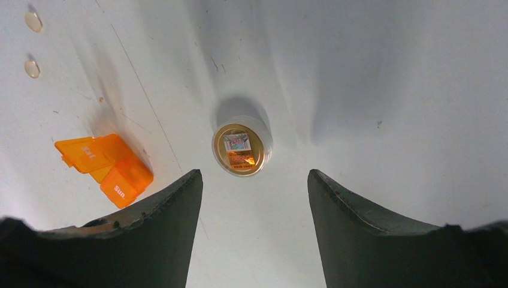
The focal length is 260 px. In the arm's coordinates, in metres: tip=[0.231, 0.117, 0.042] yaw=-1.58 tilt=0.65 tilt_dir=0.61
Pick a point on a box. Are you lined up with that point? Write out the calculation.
Box: at (108, 165)
Going straight down, the gripper lands at: (267, 161)
Offset right in the picture: about -0.124 m
Offset up in the picture: about -0.016 m
Picture right, in the arm's axes = (cos(yaw), sin(yaw)) = (cos(-1.58), sin(-1.58)) = (-0.009, -1.000)
Picture up, in the arm's axes = (-sin(yaw), cos(yaw)) = (1.000, -0.009)
Move = offset right * picture right + offset up * picture up = -0.124 * (-0.009, -1.000) + (-0.016) * (1.000, -0.009) = (-0.015, 0.124) m
Target = tip + move = (0.231, 0.117) + (-0.015, 0.124) = (0.216, 0.241) m
Distance to move = sqrt((-0.015)^2 + 0.124^2) = 0.125 m
Lined up (within 0.02 m)? 0.125 >= 0.02, so no
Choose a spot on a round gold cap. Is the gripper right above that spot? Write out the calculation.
Round gold cap: at (241, 150)
Going straight down, the gripper lands at: (267, 161)
Offset right in the picture: about -0.016 m
Offset up in the picture: about 0.007 m
Picture right, in the arm's axes = (cos(yaw), sin(yaw)) = (cos(-1.58), sin(-1.58)) = (-0.009, -1.000)
Picture up, in the arm's axes = (-sin(yaw), cos(yaw)) = (1.000, -0.009)
Move = offset right * picture right + offset up * picture up = -0.016 * (-0.009, -1.000) + 0.007 * (1.000, -0.009) = (0.007, 0.016) m
Target = tip + move = (0.231, 0.117) + (0.007, 0.016) = (0.238, 0.133) m
Distance to move = sqrt(0.007^2 + 0.016^2) = 0.017 m
Lined up (within 0.02 m)? 0.017 < 0.02, so yes
